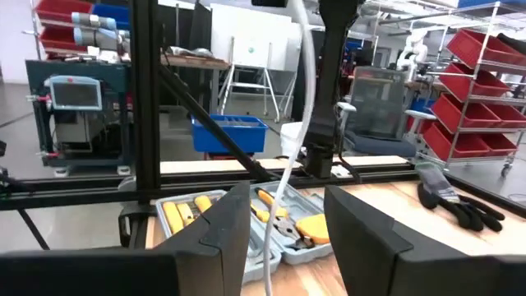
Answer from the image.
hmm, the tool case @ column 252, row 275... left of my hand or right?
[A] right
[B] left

[B] left

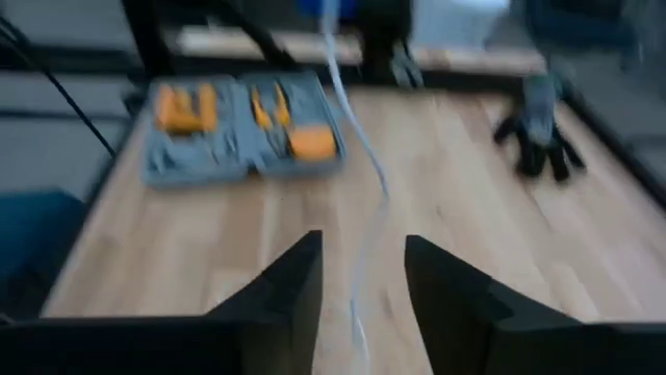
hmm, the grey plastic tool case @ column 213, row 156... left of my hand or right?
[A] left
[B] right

[A] left

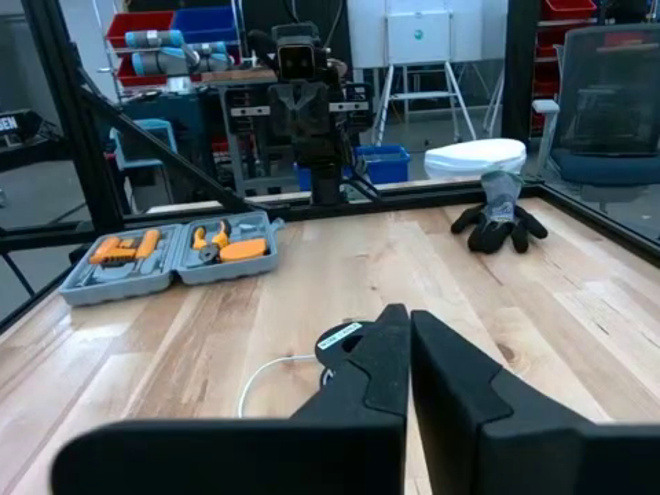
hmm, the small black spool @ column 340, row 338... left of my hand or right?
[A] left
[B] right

[A] left

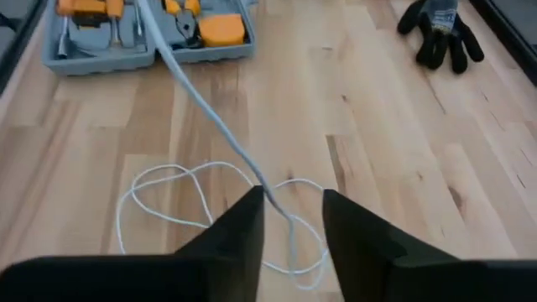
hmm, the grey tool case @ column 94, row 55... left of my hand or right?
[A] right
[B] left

[B] left

